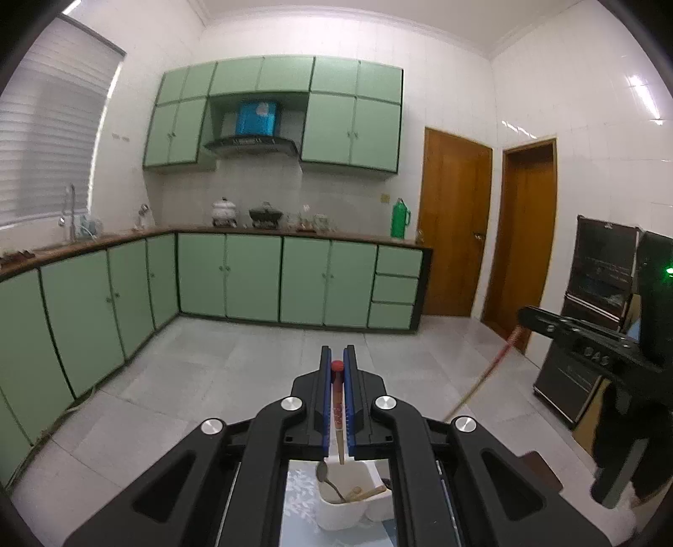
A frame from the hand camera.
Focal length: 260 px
true distance the spot at pixel (227, 292) to the metal spoon seen at (323, 478): 2.0 m
3D distance between the spot at pixel (534, 357) and the white utensil holder seen at (339, 507): 2.4 m
est. distance the spot at pixel (133, 290) to the spot at pixel (254, 331): 1.0 m
the white utensil holder seen at (339, 507) distance from viewpoint: 0.2 m
depth reading for the spot at pixel (133, 290): 1.3 m
the spot at pixel (534, 357) distance from lens: 1.7 m
the spot at pixel (227, 292) or the metal spoon seen at (323, 478) farther away: the spot at pixel (227, 292)
the spot at pixel (254, 331) distance from viewpoint: 2.0 m
